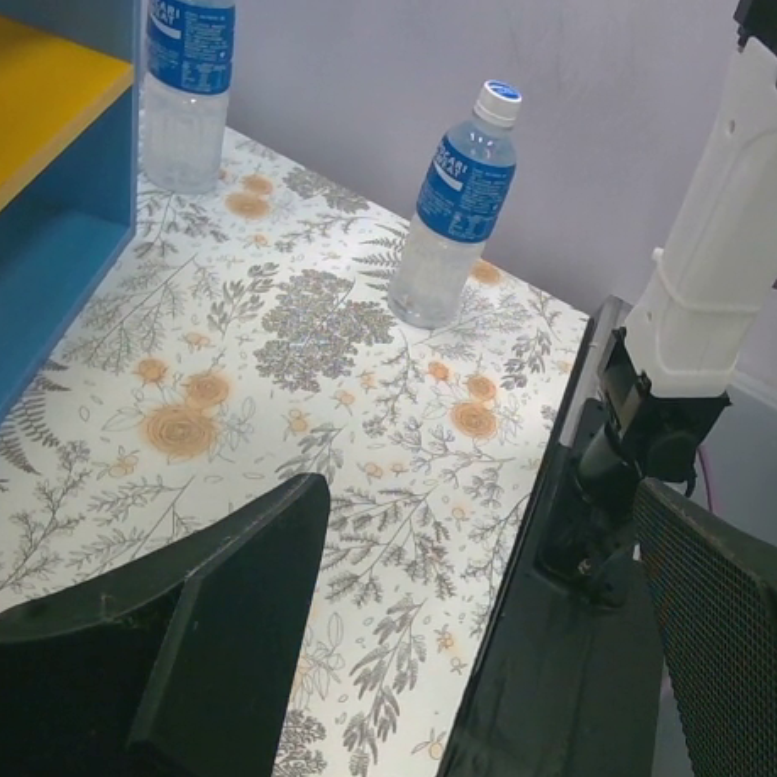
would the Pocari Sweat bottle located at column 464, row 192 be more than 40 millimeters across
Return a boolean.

true

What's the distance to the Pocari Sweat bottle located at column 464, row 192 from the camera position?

504 millimeters

